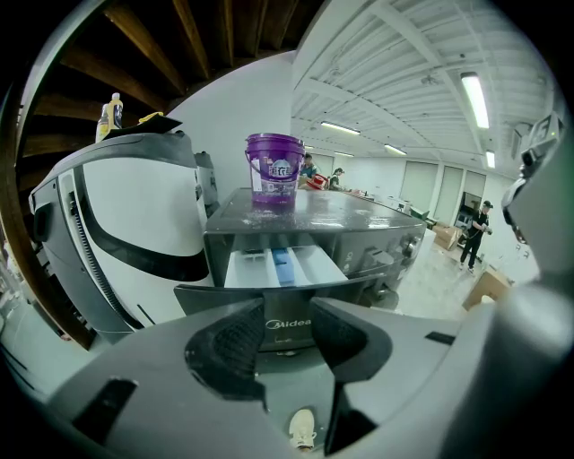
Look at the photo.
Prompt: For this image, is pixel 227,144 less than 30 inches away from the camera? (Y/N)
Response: N.

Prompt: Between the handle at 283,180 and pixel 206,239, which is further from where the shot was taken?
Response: handle at 283,180

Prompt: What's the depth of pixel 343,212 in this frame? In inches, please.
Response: 13.4

